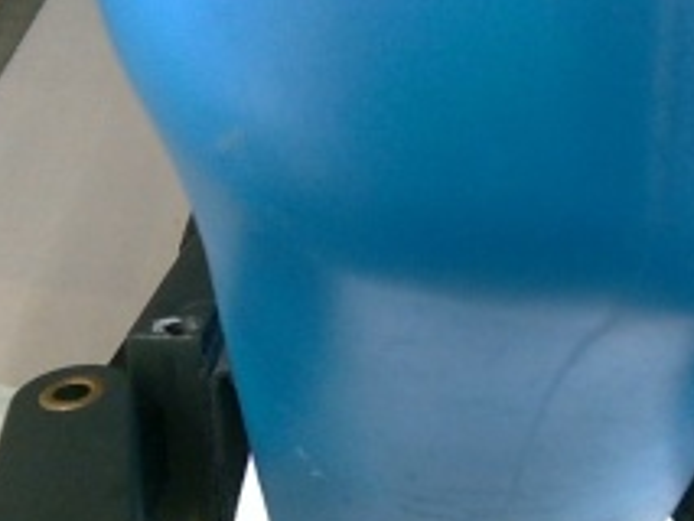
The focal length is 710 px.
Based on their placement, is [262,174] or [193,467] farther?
[193,467]

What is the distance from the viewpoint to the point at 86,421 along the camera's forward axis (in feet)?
0.220

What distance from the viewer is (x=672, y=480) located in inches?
2.86

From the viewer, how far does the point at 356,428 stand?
0.062 m

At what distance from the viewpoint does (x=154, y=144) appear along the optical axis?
126.9 centimetres

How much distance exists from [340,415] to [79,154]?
129.4 centimetres

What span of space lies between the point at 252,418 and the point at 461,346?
0.031 metres

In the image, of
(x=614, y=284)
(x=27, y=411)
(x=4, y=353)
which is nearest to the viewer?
(x=614, y=284)

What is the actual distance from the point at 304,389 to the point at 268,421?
0.011 metres

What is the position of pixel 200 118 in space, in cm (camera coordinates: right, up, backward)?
(-0.9, 0.9, -4.5)

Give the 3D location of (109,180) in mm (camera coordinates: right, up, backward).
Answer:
(-408, 138, -1220)

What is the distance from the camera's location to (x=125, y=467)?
61 millimetres

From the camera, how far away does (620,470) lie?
65 millimetres

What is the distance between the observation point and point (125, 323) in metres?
1.078

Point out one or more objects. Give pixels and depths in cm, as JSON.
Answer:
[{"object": "bottle", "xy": [568, 83], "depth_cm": 3.9}]

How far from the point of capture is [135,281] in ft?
3.660

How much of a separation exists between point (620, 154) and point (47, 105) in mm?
1422

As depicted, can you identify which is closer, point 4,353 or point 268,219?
point 268,219
